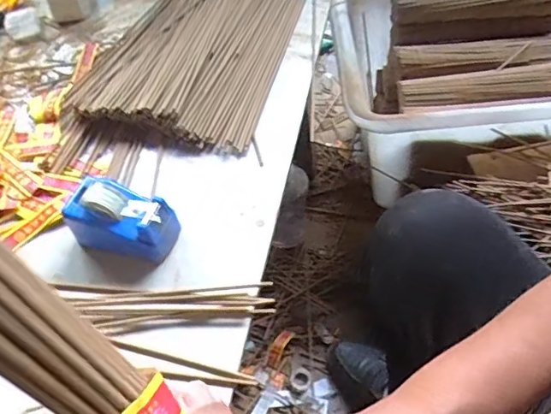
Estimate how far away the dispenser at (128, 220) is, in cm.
49.1
